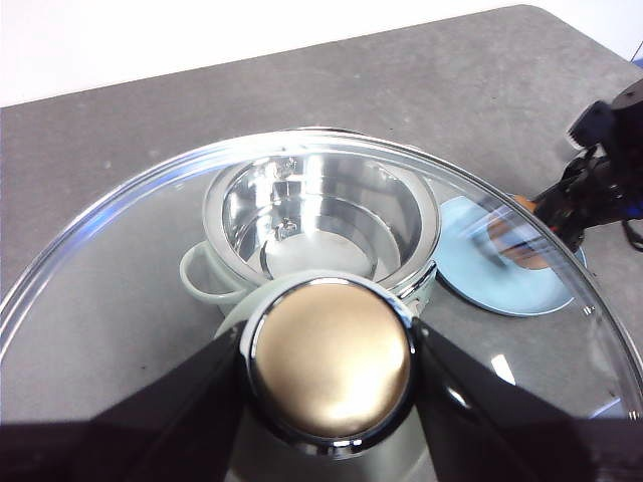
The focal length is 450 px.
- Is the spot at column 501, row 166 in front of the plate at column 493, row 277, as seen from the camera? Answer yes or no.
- No
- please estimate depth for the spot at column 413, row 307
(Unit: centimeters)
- 42.9 centimeters
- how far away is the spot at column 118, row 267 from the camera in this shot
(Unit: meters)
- 0.548 meters
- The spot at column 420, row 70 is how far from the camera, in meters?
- 0.879 meters
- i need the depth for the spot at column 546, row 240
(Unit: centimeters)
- 17.3 centimeters
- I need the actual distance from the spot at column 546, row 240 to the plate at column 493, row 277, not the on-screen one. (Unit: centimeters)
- 41.8 centimeters
